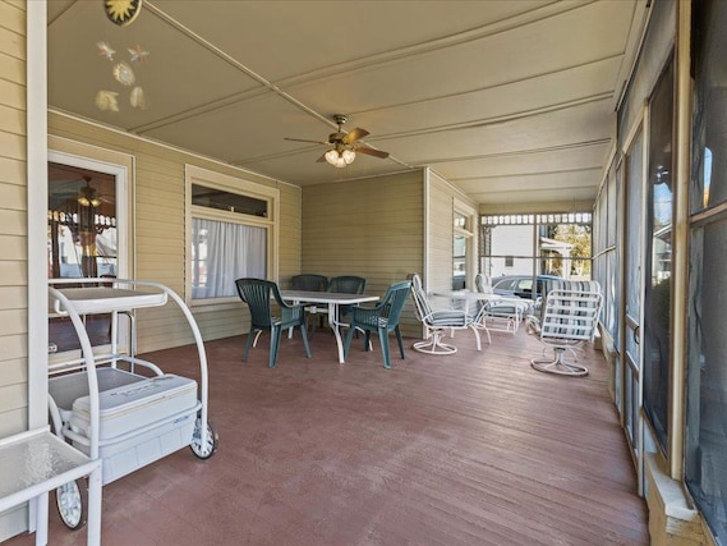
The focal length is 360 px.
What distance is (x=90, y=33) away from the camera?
2.57 meters

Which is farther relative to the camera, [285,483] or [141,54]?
[141,54]

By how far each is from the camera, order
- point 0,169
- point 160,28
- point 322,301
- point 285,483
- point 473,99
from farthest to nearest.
point 322,301 > point 473,99 > point 160,28 > point 285,483 > point 0,169

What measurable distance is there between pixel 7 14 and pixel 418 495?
2.87 meters

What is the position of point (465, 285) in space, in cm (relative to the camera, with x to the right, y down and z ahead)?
(265, 33, 942)

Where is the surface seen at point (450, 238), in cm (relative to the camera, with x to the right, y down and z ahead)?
(173, -69, 723)

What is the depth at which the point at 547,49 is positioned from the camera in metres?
2.68

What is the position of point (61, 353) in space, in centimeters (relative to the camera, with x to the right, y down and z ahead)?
(-331, 88, 399)

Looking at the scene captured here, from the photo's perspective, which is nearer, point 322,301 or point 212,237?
point 322,301

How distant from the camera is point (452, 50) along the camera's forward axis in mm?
2704

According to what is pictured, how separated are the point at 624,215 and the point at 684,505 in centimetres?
223

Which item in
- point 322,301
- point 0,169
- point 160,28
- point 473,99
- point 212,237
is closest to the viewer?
point 0,169

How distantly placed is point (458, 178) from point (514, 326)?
3048mm

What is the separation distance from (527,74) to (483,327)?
14.2 ft

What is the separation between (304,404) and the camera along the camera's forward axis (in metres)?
3.10

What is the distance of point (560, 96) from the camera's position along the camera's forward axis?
3.42 meters

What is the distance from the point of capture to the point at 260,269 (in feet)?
21.8

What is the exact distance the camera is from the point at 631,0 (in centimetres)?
217

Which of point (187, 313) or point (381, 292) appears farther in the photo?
point (381, 292)

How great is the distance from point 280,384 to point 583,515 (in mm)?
2654

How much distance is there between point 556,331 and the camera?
406 cm

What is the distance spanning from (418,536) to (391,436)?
94 cm

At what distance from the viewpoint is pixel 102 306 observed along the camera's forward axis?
1749 millimetres
